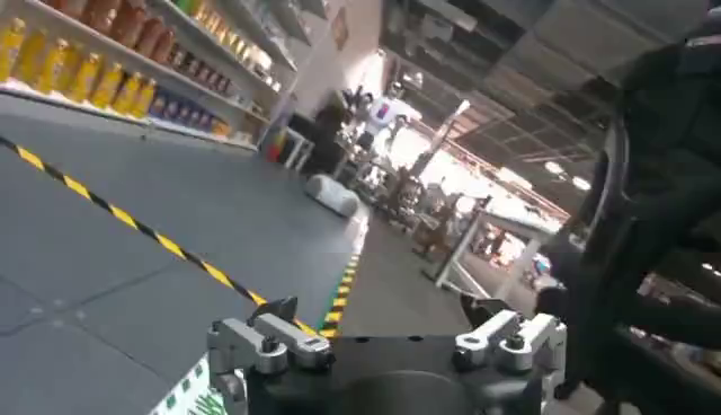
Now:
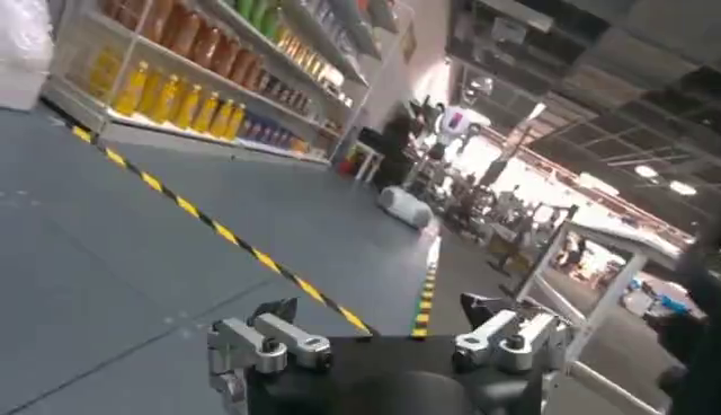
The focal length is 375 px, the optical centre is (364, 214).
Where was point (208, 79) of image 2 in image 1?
[109, 48]
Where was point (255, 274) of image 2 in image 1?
[153, 261]
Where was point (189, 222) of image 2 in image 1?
[79, 205]
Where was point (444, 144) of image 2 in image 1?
[372, 134]
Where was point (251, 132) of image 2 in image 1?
[165, 111]
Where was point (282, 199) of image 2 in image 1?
[197, 183]
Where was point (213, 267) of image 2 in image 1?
[103, 253]
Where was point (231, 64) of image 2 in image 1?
[138, 35]
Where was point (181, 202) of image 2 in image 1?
[70, 182]
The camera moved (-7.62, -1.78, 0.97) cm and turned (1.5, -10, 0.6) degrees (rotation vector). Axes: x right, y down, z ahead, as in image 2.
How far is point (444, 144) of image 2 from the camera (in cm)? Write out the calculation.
Match in image 1: (372, 134)
Lens distortion: small
Without the rotation = (372, 134) rotated by (-1.5, 10, -0.6) degrees = (437, 142)
Disparity in x = 437 − 444 = -7 px, too small to triangulate
Depth ≈ 418.7 cm
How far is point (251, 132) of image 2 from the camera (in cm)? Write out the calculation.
Match in image 1: (165, 111)
Lens distortion: small
Without the rotation = (165, 111) rotated by (-1.5, 10, -0.6) degrees = (243, 130)
Disparity in x = 243 − 251 = -8 px, too small to triangulate
Depth ≈ 292.0 cm
